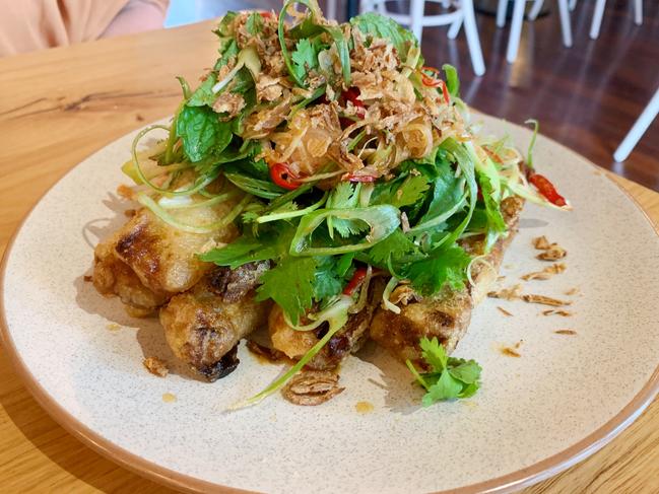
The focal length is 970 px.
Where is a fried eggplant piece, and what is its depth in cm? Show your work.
Position in the image: (445, 303)
Edges: (392, 354), (522, 206)
Apparent span = √((522 - 392)² + (354 - 206)²) = 197 px
Physical span ≈ 7.5 cm
Distance from the camera = focal length × physical span / apparent span = 970 × 7.5 / 197 = 36.9 cm
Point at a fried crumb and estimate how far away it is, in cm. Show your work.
Position in the image: (312, 387)
Edges: (281, 393), (337, 382)
Apparent span = √((337 - 281)² + (393 - 382)²) = 57 px
Physical span ≈ 2.1 cm
Distance from the camera = focal length × physical span / apparent span = 970 × 2.1 / 57 = 35.7 cm
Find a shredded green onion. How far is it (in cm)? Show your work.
Position in the image: (309, 355)
Edges: (239, 409), (351, 297)
Apparent span = √((351 - 239)² + (409 - 297)²) = 158 px
Physical span ≈ 6.0 cm
Distance from the camera = focal length × physical span / apparent span = 970 × 6.0 / 158 = 36.8 cm
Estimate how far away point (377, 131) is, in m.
0.378
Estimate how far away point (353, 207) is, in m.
0.370
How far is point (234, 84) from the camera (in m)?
0.390
